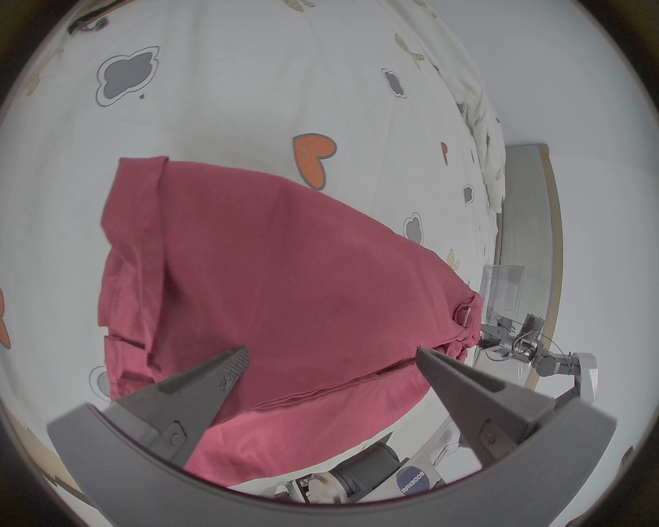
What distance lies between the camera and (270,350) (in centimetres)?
8.7

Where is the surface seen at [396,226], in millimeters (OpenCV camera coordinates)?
(66, -37, 169)

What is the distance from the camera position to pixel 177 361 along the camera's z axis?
6.2 centimetres

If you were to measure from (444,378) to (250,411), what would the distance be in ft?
0.323

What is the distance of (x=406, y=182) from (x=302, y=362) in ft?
0.634

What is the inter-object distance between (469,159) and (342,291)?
1.669 feet

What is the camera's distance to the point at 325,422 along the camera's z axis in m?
0.111

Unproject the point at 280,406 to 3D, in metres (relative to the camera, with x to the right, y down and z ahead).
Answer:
(-0.028, 0.084, 0.085)

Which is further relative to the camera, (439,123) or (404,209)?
(439,123)

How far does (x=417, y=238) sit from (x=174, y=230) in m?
0.218

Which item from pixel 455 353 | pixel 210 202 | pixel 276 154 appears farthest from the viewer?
pixel 455 353

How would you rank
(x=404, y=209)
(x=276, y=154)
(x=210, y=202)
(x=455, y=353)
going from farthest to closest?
(x=455, y=353)
(x=404, y=209)
(x=276, y=154)
(x=210, y=202)

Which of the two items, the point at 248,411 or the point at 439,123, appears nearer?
the point at 248,411

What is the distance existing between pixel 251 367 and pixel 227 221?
74 mm

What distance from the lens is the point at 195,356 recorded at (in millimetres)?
66

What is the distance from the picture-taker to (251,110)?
0.079 m

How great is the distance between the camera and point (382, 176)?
0.492 feet

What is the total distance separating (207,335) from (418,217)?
0.224 meters

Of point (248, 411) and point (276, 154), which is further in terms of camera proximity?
point (276, 154)

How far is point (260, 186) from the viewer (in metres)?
0.080

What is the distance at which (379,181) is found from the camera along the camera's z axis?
5.84 inches

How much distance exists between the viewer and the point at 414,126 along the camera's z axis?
0.180 metres

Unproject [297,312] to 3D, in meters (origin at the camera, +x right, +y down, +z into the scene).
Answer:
(-0.018, 0.027, 0.097)
